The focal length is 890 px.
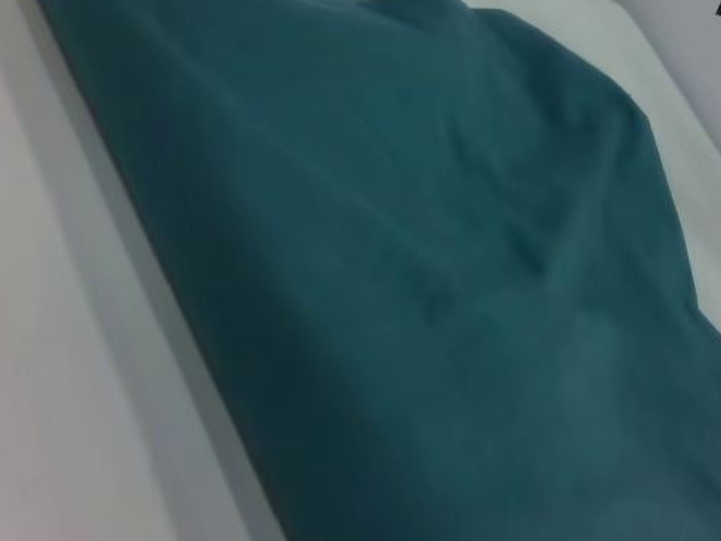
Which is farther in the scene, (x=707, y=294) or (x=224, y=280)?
(x=707, y=294)

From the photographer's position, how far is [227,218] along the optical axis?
0.722 feet

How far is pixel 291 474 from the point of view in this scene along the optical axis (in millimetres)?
207

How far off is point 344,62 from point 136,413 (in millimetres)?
157

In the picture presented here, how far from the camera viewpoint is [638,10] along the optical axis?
0.75 metres

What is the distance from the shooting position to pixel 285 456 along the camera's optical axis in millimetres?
208

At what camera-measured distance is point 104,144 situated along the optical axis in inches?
9.02

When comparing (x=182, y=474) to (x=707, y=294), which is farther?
(x=707, y=294)

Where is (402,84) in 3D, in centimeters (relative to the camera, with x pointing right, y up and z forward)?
(1.5, 6.8, 32.5)

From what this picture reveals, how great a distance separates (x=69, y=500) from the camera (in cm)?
17.2

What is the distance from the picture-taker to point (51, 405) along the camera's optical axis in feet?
0.59

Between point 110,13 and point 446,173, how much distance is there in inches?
5.15

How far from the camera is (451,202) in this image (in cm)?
30.9

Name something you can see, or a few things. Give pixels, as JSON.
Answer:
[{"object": "shirt", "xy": [421, 290]}]

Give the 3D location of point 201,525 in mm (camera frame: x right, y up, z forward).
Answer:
(-34, -54, 190)

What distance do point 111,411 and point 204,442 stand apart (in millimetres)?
23

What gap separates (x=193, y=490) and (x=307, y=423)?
0.03m

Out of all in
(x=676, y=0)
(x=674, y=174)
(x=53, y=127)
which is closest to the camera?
(x=53, y=127)
